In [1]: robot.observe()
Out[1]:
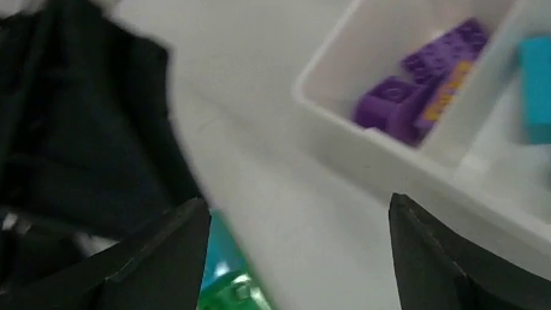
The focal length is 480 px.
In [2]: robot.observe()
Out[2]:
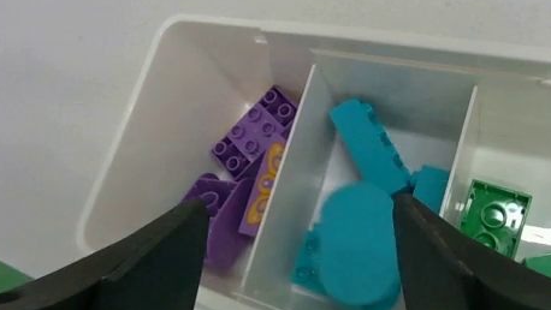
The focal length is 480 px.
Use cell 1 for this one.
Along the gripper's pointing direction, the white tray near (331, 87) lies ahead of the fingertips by 16 centimeters.
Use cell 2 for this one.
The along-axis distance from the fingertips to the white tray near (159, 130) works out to 11 centimeters.
